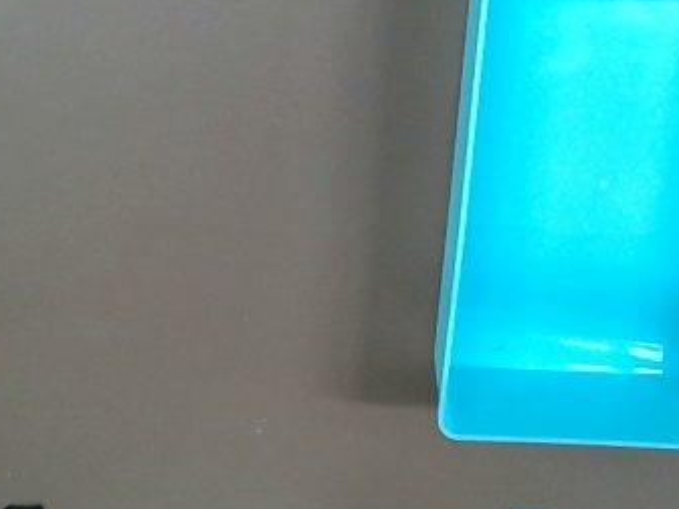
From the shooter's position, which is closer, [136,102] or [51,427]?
[136,102]

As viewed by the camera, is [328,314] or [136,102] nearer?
[136,102]

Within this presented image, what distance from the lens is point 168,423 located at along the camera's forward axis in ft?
2.083

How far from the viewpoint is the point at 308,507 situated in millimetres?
657

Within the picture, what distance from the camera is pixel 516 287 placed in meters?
0.606

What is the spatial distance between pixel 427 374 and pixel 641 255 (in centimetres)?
18.9

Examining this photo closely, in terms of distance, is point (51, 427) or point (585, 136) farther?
point (51, 427)

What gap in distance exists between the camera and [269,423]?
63.6 cm

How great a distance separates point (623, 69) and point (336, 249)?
0.810 feet

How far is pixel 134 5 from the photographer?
1.796 ft

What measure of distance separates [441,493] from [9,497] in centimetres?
36.2

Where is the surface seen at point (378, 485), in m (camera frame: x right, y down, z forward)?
(0.033, 0.192, 0.652)

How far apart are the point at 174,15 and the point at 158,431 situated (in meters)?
0.327

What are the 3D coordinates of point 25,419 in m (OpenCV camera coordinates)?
(-0.255, 0.134, 0.633)

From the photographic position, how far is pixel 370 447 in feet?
2.107

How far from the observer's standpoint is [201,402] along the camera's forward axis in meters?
0.630

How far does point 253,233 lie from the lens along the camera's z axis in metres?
0.593

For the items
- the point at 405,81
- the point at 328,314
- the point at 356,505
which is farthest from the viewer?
the point at 356,505

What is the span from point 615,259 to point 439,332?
0.479 ft

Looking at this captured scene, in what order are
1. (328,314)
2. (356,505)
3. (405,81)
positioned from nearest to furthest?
(405,81)
(328,314)
(356,505)

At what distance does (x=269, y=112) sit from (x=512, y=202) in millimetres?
193

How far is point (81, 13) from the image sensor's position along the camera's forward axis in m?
0.548

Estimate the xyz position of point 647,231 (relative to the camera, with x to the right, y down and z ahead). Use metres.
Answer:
(0.234, -0.018, 0.594)
